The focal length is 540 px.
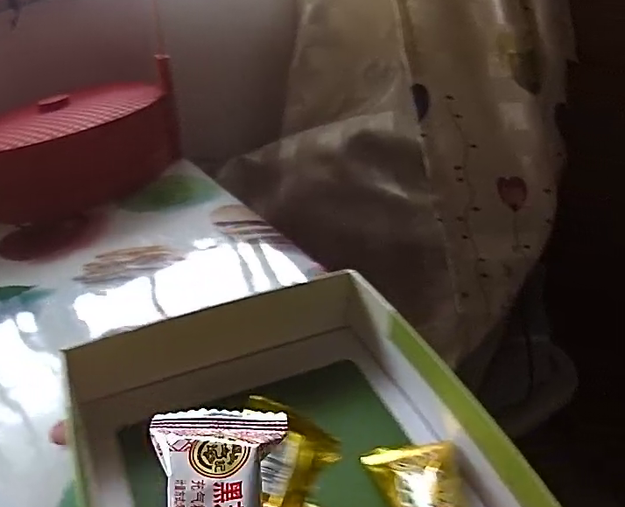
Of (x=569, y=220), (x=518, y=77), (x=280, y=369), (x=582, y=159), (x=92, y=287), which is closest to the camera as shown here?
(x=280, y=369)

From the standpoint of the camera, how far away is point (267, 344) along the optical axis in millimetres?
266

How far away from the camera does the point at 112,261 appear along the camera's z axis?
0.359m

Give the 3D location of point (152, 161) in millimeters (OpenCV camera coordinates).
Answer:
(-146, -92, 492)

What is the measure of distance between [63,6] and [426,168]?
1.535 feet

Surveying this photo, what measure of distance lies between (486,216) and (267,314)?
0.425 meters

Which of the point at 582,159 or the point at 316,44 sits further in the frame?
the point at 582,159

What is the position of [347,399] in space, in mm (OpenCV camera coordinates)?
(17, 66, 239)

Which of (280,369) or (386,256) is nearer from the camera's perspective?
(280,369)

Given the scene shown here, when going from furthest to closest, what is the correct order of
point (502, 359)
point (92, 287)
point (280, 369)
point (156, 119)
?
1. point (502, 359)
2. point (156, 119)
3. point (92, 287)
4. point (280, 369)

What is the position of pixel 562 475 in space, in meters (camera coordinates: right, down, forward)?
(0.485, 0.373, 0.871)

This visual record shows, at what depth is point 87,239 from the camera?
393mm

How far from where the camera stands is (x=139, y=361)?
237mm

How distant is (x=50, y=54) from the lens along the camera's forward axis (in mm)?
573

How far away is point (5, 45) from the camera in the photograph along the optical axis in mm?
538

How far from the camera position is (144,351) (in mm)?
237

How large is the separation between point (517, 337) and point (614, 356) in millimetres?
282

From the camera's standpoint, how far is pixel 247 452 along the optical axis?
0.380ft

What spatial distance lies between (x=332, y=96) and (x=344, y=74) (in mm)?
36

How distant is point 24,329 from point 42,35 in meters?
0.439

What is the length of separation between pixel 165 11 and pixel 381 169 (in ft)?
1.117

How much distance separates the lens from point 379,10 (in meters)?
0.681

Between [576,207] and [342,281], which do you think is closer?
[342,281]
